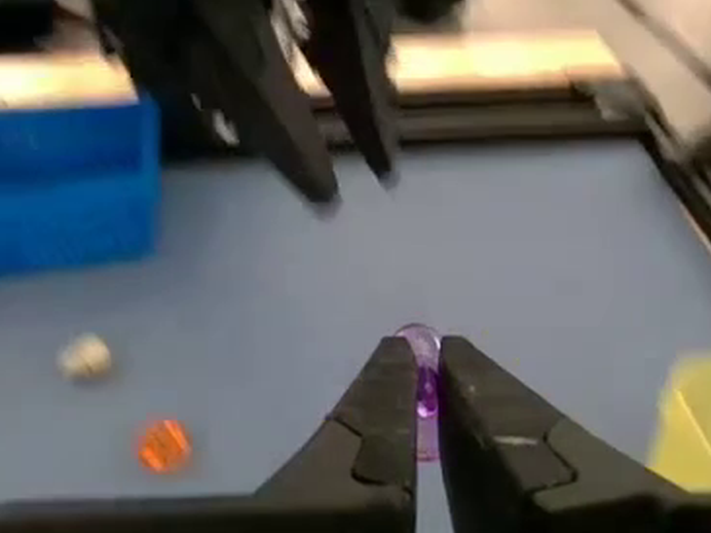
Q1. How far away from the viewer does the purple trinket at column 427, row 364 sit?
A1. 0.096 m

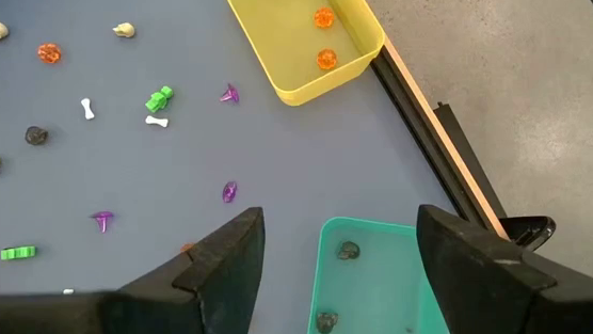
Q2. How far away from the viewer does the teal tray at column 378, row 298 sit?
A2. 0.370 m

